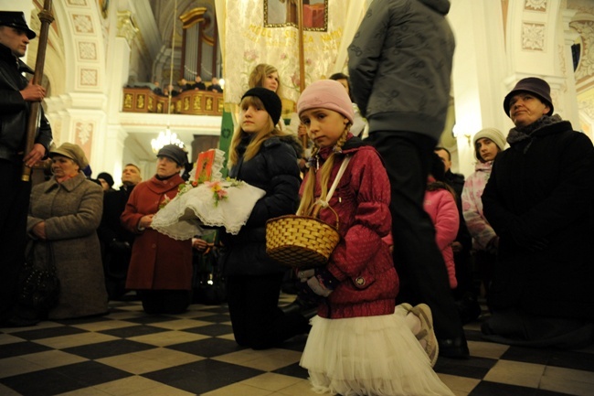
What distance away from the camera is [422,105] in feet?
5.67

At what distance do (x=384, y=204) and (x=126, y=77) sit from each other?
1403cm

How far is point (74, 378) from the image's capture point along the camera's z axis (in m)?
1.45

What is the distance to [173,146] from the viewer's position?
3449 mm

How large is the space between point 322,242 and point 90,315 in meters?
2.64

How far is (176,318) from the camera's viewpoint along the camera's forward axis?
3008mm

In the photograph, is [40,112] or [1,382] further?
[40,112]

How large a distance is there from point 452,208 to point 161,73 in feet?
62.6

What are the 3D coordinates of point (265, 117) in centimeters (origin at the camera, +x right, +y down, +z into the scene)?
(-18, -45, 214)

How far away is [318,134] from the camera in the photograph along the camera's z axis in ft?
4.73

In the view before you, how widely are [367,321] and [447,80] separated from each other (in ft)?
4.09

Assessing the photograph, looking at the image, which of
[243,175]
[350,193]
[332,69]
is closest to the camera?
[350,193]

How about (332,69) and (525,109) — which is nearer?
(525,109)

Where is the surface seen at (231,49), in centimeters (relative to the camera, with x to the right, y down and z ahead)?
(-59, -134, 350)

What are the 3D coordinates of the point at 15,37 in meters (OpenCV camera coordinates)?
(-1.67, -0.95, 2.29)

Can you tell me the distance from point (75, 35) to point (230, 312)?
38.5 feet

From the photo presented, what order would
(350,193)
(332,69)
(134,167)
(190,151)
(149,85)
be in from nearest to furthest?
(350,193), (332,69), (134,167), (149,85), (190,151)

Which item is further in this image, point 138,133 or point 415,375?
point 138,133

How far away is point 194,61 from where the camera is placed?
58.5ft

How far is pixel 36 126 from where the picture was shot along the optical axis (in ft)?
7.34

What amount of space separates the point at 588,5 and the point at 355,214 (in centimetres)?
1309

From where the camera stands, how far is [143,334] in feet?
7.75

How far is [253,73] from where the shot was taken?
282cm
